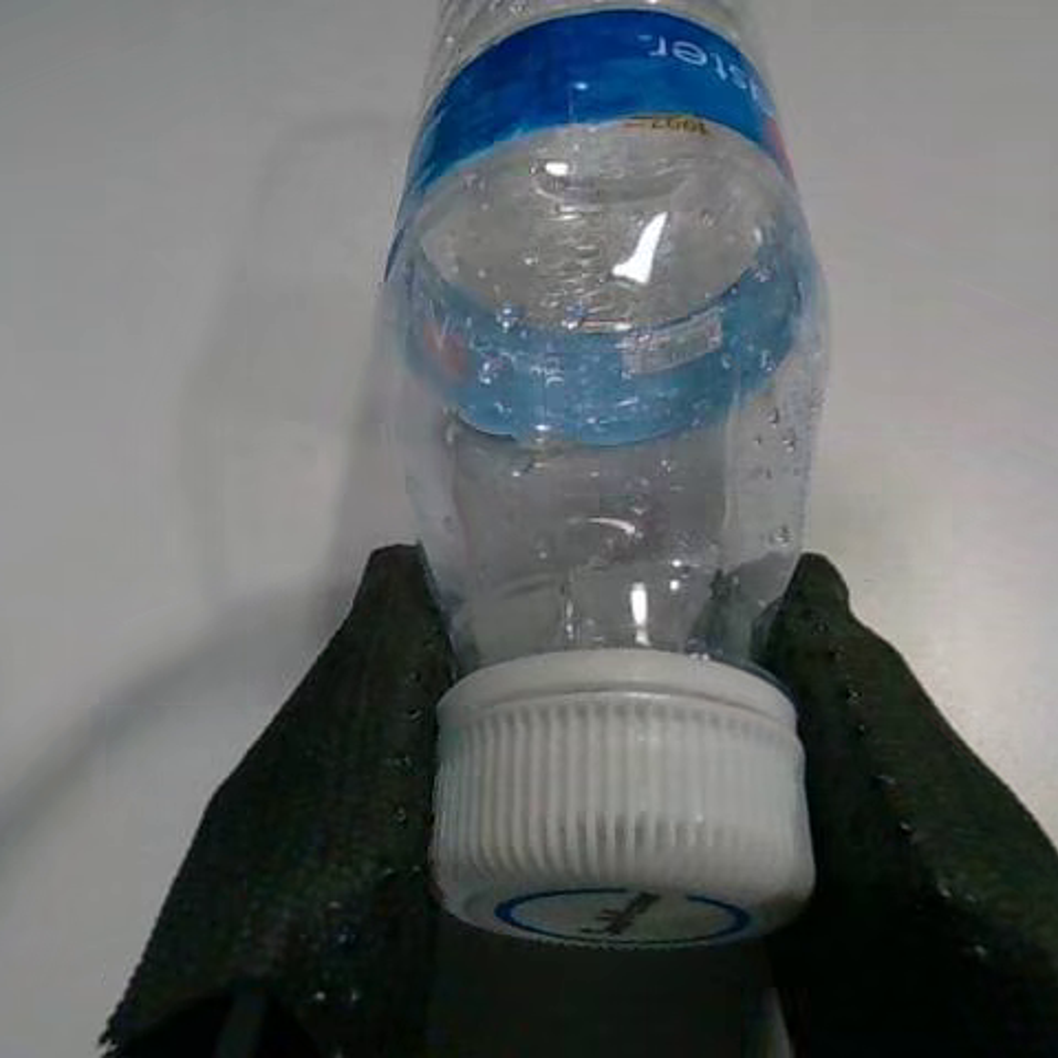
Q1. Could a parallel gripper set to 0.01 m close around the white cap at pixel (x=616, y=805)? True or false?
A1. false

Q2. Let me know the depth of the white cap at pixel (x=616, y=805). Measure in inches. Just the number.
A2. 2.5

